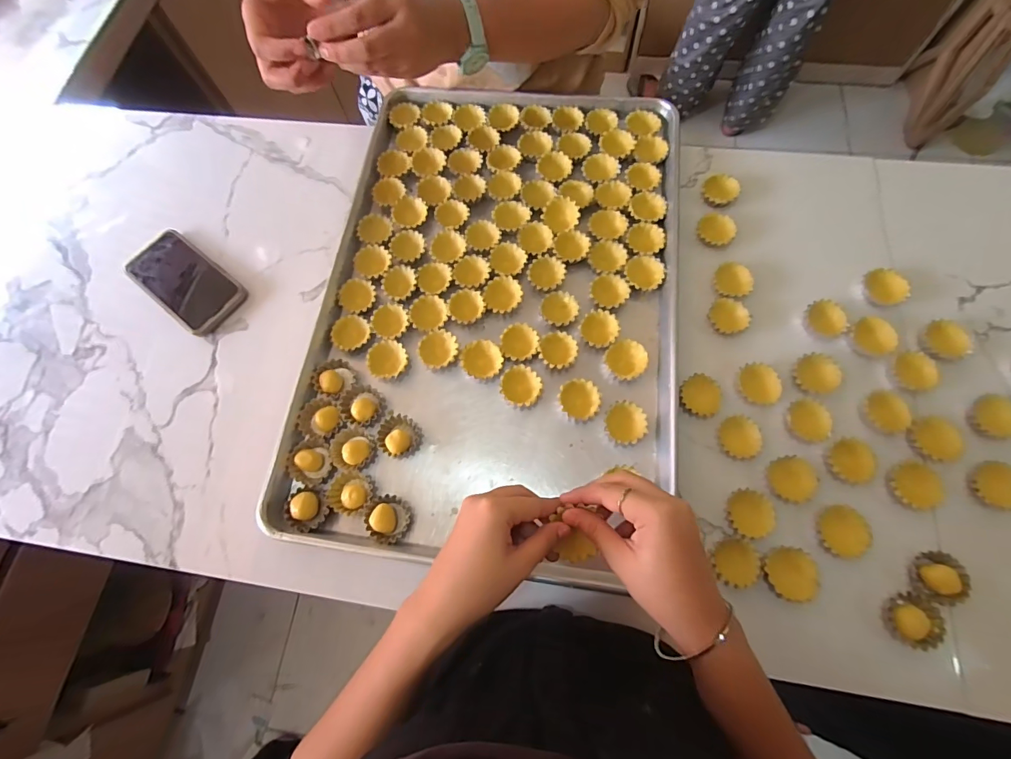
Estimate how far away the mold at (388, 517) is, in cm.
42.7
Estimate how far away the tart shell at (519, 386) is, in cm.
46.8
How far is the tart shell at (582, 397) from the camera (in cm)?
45.8
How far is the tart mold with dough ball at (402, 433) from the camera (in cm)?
45.6
